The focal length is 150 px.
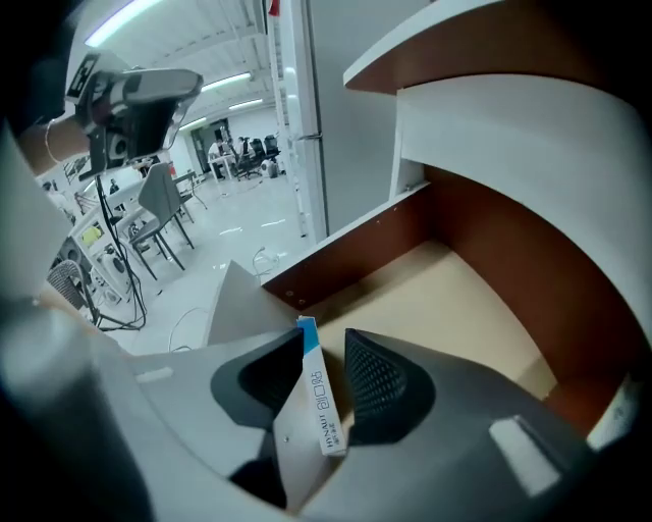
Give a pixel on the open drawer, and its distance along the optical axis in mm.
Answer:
(448, 306), 146 mm

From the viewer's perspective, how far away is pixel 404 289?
7.46 inches

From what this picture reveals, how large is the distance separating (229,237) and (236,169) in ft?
11.715

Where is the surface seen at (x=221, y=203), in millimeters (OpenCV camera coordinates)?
(-1853, -919, 2354)

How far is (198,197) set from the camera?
9.847ft

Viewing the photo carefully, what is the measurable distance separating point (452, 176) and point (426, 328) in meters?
0.167

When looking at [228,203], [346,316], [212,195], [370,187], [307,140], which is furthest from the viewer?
[212,195]

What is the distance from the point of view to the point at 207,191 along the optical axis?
327.0 centimetres

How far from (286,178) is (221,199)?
1.358 metres

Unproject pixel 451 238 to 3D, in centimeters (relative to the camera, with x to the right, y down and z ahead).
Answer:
(16.6, -2.2, 16.8)

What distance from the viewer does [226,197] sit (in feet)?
8.488

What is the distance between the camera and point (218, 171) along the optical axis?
3.939 metres

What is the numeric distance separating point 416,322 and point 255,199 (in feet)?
8.497

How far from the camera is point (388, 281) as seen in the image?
0.208 m

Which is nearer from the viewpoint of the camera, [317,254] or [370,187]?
[317,254]

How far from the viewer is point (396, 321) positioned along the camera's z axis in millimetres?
174

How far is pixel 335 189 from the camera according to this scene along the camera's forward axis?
54.3 centimetres

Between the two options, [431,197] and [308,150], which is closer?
[431,197]

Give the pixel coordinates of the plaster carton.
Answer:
(319, 393)
